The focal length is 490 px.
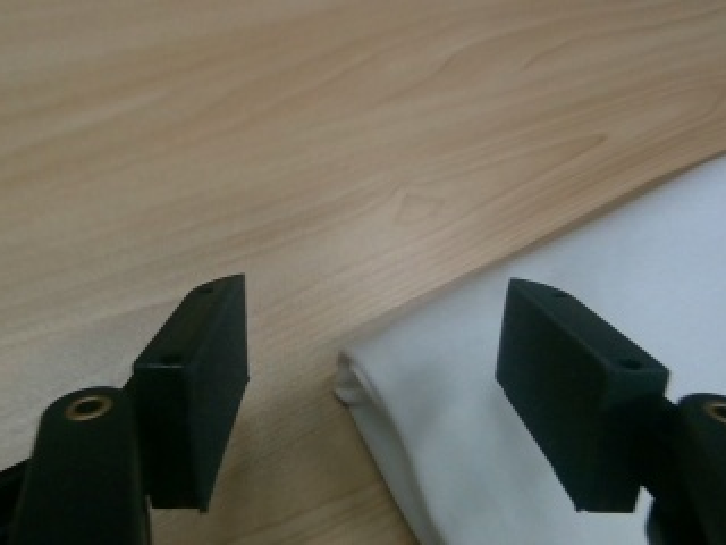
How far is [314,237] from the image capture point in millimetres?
158

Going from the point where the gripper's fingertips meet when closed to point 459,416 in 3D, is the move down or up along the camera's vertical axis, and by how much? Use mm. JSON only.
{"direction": "down", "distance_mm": 25}

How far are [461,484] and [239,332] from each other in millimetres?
55

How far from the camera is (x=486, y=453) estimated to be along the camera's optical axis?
0.108 m

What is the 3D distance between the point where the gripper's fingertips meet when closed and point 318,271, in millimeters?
42

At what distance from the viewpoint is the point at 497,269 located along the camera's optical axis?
163mm

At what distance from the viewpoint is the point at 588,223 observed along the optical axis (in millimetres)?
182

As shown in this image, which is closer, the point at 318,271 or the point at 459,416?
the point at 459,416

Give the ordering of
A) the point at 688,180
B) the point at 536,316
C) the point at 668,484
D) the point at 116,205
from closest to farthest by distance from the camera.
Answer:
the point at 668,484
the point at 536,316
the point at 116,205
the point at 688,180

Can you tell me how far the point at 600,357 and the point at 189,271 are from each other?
11.0 cm

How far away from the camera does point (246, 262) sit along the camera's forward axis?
0.148 meters

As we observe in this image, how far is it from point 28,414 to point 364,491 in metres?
0.085

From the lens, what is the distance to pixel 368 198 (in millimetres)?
171

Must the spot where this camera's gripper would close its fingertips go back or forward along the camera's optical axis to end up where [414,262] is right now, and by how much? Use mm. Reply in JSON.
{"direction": "forward", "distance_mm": 49}

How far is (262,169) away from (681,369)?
145 mm

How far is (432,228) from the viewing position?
172 millimetres

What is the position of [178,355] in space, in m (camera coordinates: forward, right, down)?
(0.070, -0.027, 0.012)

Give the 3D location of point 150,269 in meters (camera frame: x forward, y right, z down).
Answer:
(0.139, -0.062, -0.001)

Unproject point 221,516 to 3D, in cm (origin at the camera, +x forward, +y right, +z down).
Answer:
(11.4, -3.4, 5.8)

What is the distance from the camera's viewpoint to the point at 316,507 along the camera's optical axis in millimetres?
121

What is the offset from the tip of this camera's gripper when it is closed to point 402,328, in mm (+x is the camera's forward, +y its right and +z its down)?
(13, 9, 7)

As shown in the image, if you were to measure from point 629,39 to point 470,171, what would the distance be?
147 mm

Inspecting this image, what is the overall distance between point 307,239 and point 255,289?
0.081 ft

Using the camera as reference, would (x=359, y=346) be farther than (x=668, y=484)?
Yes

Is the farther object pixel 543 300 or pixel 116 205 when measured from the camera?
pixel 116 205

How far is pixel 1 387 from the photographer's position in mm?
115

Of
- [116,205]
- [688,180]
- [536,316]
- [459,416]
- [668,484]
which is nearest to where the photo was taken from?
[668,484]
